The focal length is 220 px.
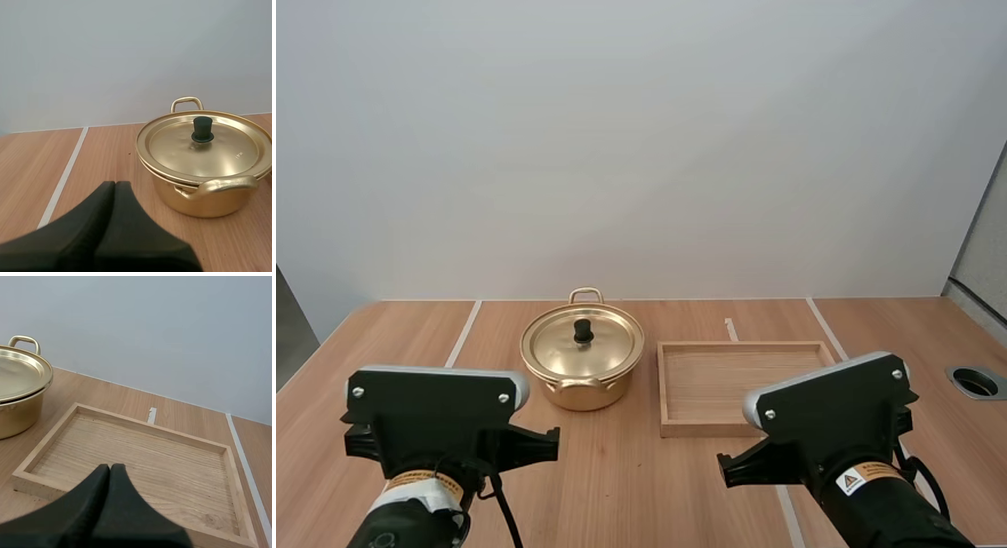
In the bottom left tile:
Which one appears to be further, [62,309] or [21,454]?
[62,309]

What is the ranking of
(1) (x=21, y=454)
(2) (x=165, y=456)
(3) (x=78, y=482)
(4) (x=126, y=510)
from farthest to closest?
(2) (x=165, y=456) > (1) (x=21, y=454) > (3) (x=78, y=482) > (4) (x=126, y=510)

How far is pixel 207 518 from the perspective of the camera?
0.249 m

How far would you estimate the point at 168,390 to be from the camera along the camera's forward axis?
1.587 feet

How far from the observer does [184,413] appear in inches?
17.73

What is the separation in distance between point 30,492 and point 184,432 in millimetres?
263

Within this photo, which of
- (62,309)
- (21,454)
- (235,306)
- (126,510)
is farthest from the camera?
(62,309)

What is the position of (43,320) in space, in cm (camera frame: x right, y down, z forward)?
(-19.1, -19.0, 45.2)

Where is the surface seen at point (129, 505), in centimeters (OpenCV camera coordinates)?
(-0.2, 3.0, 7.0)

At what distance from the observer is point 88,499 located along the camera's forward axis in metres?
0.074

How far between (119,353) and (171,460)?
256mm

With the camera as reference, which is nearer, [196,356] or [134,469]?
[134,469]

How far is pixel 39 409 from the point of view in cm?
32.6

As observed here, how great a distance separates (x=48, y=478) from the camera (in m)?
0.247

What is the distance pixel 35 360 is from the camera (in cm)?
34.4

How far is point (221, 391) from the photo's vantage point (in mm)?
463

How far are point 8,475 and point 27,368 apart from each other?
0.158 meters

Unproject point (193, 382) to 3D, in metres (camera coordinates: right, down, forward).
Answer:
(0.121, -0.063, 0.464)

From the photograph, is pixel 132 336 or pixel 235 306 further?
pixel 132 336

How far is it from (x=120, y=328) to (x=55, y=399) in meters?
0.185

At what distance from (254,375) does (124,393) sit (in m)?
0.265

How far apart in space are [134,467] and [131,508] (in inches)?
8.83

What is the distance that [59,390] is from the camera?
1.395ft
